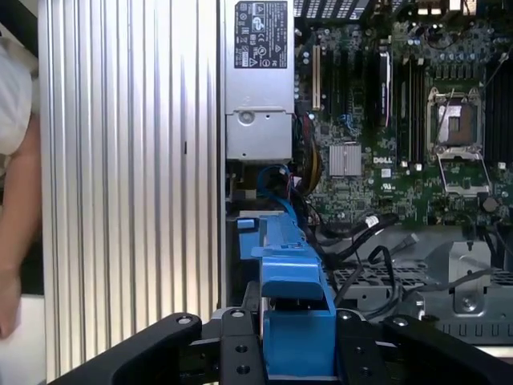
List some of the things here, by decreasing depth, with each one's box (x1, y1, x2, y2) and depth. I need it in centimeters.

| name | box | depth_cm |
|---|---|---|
| silver corrugated metal panel | [38, 0, 219, 379] | 47.4 |
| black cable | [318, 221, 369, 246] | 44.9 |
| black cable | [308, 203, 368, 241] | 44.9 |
| black cable | [483, 229, 504, 269] | 44.6 |
| green motherboard | [296, 22, 513, 226] | 44.4 |
| silver corrugated metal panel | [329, 144, 362, 176] | 43.7 |
| black cable | [365, 245, 400, 320] | 42.9 |
| blue cable | [257, 164, 297, 223] | 36.3 |
| black cable | [390, 269, 493, 308] | 33.3 |

